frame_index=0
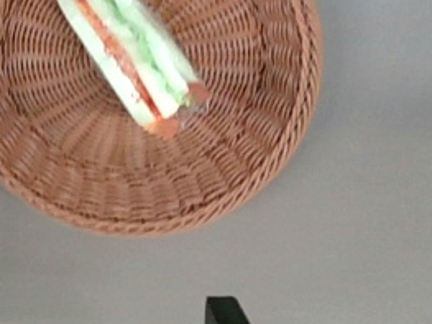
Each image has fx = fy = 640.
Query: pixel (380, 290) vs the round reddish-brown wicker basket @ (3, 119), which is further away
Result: Pixel (380, 290)
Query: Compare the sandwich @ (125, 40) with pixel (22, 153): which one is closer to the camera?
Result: The sandwich @ (125, 40)
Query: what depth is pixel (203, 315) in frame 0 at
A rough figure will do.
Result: 66 centimeters
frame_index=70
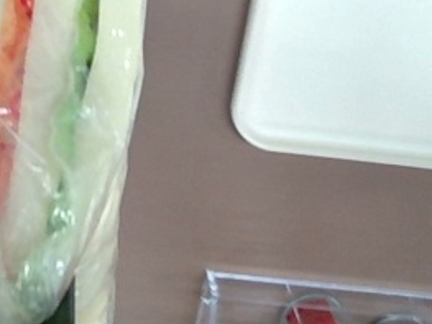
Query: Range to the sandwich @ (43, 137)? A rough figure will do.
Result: 13 centimeters
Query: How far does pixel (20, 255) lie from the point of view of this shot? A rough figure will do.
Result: 12 centimeters
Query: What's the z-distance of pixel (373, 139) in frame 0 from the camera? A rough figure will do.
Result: 59 centimeters
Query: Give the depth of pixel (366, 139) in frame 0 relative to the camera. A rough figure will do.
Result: 59 centimeters
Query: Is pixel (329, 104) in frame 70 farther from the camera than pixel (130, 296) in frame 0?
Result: Nope
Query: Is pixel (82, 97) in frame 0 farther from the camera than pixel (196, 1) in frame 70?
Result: Yep
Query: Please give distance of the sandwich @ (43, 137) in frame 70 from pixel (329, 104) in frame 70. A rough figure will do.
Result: 38 centimeters
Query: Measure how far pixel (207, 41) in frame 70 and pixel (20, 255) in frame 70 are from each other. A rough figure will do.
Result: 35 centimeters
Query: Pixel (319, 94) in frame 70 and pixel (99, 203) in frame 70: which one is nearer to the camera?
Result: Pixel (99, 203) in frame 70
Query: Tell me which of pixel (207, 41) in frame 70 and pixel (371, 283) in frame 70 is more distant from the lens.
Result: Pixel (371, 283) in frame 70
